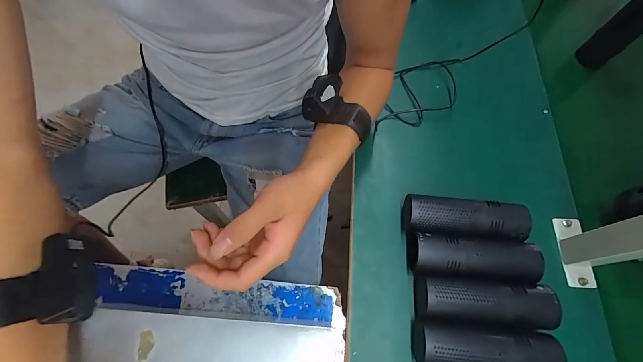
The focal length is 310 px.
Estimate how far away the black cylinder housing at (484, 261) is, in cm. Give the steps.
Edges: (407, 251), (544, 265)
Physical span ≈ 19.1 cm
Span in the image = √((544 − 407)² + (265 − 251)²) = 138 px
Distance from the camera = focal length × physical span / span in the image = 310 × 19.1 / 138 = 42.9 cm
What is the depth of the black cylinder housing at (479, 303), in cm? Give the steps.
Edges: (414, 296), (561, 309)
Physical span ≈ 19.3 cm
Span in the image = √((561 − 414)² + (309 − 296)²) = 148 px
Distance from the camera = focal length × physical span / span in the image = 310 × 19.3 / 148 = 40.4 cm
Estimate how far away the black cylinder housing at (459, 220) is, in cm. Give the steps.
Edges: (401, 211), (532, 223)
Physical span ≈ 18.8 cm
Span in the image = √((532 − 401)² + (223 − 211)²) = 132 px
Distance from the camera = focal length × physical span / span in the image = 310 × 18.8 / 132 = 44.2 cm
